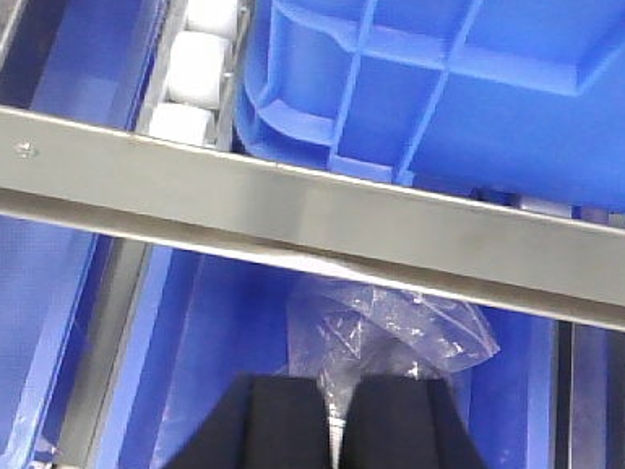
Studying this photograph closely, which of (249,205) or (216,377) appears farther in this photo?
(216,377)

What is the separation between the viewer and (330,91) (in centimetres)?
27.9

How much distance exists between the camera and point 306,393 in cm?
11.0

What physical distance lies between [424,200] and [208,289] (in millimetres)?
561

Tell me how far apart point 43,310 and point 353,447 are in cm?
75.1

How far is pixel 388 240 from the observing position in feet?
1.03

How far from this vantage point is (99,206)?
13.12 inches

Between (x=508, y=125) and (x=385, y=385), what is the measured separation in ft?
0.59

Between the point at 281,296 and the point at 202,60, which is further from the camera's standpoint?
the point at 281,296

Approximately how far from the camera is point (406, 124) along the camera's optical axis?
28.4 cm

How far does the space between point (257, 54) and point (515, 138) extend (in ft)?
0.32

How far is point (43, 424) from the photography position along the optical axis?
70.6 cm

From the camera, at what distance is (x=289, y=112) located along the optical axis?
0.969 feet

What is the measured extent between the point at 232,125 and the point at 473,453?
0.25m

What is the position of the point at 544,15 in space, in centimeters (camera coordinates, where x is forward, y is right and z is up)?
(22.8, 6.5, 6.2)

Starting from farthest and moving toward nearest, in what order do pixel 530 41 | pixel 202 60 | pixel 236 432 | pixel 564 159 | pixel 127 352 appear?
pixel 127 352 → pixel 202 60 → pixel 564 159 → pixel 530 41 → pixel 236 432

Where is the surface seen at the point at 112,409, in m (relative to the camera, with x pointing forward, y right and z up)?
(0.661, -0.165, -0.145)

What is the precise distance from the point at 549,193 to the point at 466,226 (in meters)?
0.04

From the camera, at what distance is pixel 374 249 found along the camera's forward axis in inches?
12.64

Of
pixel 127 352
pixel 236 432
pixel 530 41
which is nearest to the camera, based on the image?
pixel 236 432

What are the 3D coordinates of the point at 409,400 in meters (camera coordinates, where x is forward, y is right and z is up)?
(0.109, 0.013, -0.023)

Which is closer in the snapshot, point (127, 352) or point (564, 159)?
point (564, 159)

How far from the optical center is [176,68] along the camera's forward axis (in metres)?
0.34
